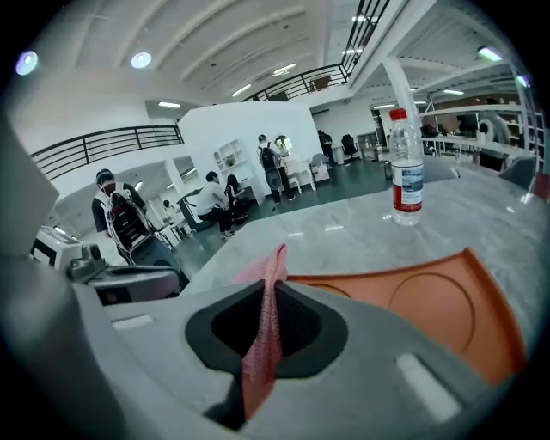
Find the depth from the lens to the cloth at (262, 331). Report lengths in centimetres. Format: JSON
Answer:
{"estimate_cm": 8}
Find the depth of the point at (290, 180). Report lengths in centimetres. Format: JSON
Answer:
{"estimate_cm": 308}
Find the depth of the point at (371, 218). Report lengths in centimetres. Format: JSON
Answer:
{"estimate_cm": 28}
